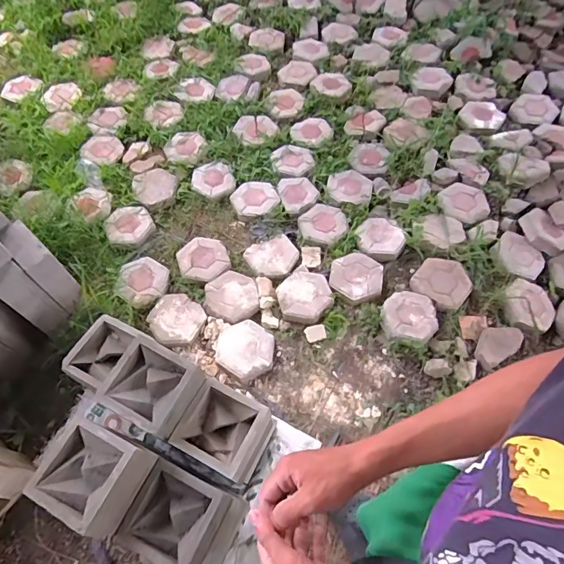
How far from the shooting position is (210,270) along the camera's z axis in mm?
1621

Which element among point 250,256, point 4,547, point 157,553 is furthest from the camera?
point 250,256

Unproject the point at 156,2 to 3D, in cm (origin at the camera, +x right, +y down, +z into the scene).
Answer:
(-64.0, -142.3, 216.7)

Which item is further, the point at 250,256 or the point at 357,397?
the point at 250,256

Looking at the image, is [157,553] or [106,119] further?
[106,119]

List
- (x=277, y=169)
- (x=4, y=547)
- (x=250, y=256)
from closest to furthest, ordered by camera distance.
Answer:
(x=4, y=547), (x=250, y=256), (x=277, y=169)

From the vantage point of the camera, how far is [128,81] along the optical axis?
6.648 ft

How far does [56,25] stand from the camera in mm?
2111

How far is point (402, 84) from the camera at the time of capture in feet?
6.88

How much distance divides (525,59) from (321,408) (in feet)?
6.94

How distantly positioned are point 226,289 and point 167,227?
15.09 inches

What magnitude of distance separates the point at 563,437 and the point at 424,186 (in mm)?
1666

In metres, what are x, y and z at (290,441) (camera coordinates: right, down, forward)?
(0.027, 0.509, 1.359)

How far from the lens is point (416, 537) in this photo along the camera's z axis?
0.45 m

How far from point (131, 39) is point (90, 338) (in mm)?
1636

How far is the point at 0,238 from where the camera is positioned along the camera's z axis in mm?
1252

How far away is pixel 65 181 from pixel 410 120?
1526 millimetres

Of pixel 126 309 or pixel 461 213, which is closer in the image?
pixel 126 309

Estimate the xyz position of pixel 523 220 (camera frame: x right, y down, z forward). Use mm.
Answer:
(965, -245, 1703)

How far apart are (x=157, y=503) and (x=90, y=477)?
172 millimetres

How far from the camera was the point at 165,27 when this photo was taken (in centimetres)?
216.3

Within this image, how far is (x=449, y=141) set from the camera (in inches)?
73.66

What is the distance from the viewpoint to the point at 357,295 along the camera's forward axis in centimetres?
156.8
